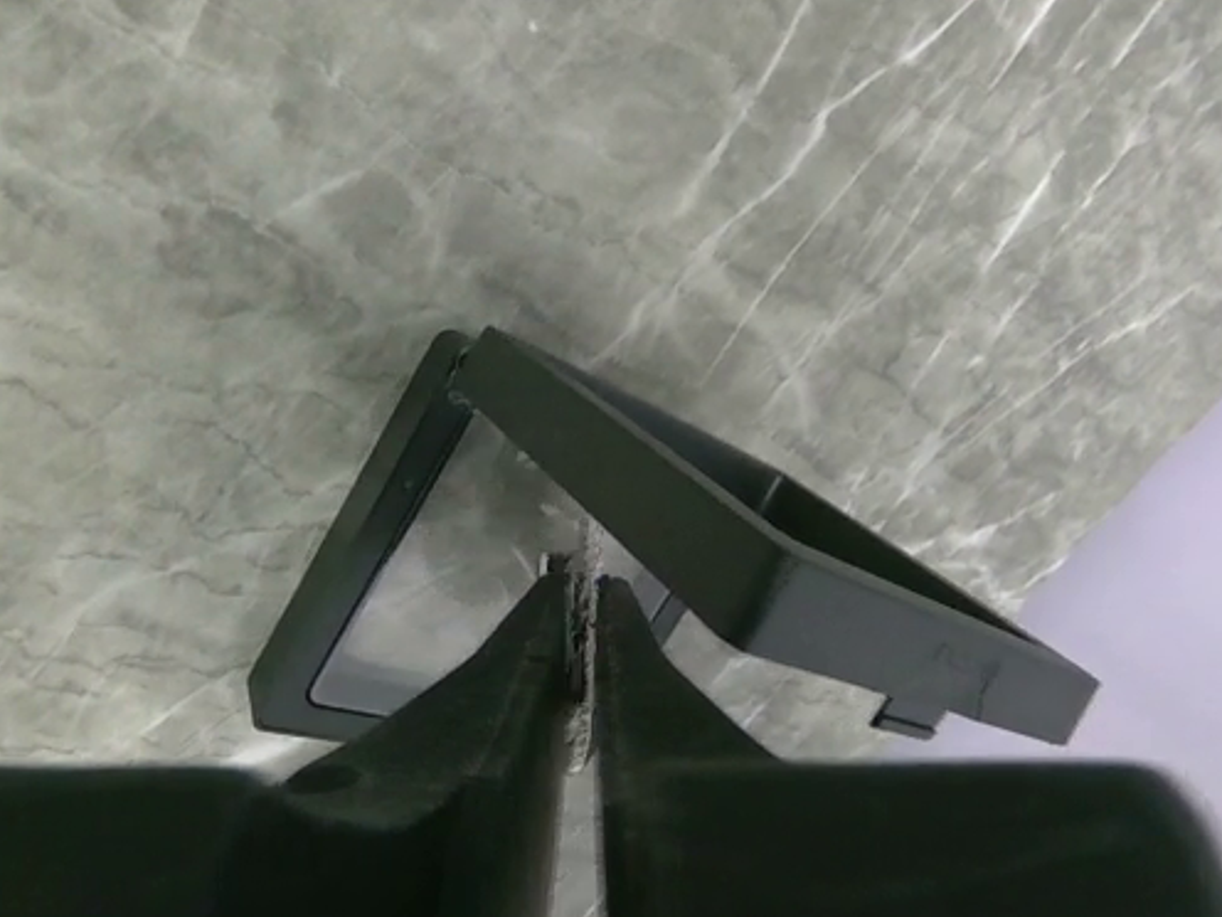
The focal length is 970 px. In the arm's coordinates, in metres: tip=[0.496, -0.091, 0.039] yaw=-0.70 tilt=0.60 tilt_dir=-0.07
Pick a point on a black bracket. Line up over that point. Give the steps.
Black bracket: at (745, 548)
Spot straight below the gripper: (513, 519)
Offset right in the image ≈ -0.006 m, ignoring height (the point only appears right of the landing spot because of the viewpoint)
Offset up in the image ≈ 0.040 m, ignoring height (the point only appears below the landing spot because of the viewpoint)
Image right, in the arm's axes = (cos(yaw), sin(yaw)) = (cos(-0.70), sin(-0.70)) = (0.765, -0.644)
Image up, in the arm's axes = (-sin(yaw), cos(yaw)) = (0.644, 0.765)
Move = offset right × image right + offset up × image up = -0.006 × (0.765, -0.644) + 0.040 × (0.644, 0.765) = (0.021, 0.034) m
Target = tip + move = (0.496, -0.091) + (0.021, 0.034) = (0.517, -0.057) m
Length of the move = √(0.021² + 0.034²) = 0.040 m
Already lined up (within 0.02 m)? 0.040 ≥ 0.02, so no
